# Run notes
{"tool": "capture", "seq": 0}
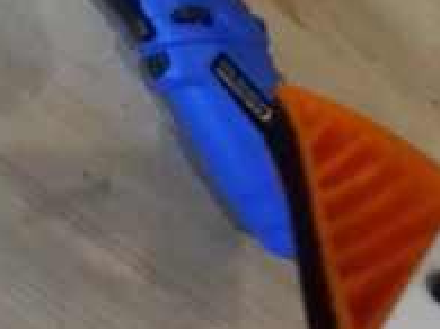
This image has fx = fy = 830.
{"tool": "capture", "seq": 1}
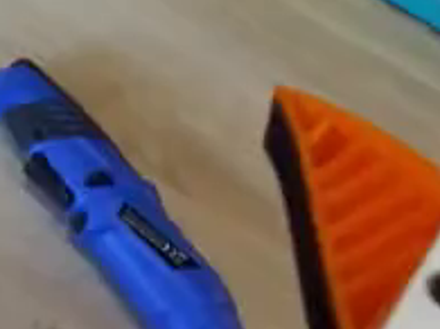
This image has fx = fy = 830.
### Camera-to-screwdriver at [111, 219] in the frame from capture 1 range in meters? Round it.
0.43 metres

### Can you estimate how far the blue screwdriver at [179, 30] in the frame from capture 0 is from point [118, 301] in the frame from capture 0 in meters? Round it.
0.12 metres

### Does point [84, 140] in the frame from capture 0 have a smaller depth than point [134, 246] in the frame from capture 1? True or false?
True

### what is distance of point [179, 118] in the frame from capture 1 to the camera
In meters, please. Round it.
0.52 metres

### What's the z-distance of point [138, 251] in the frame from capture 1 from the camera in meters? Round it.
0.43 metres

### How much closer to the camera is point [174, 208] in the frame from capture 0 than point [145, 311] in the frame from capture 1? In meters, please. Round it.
0.07 metres

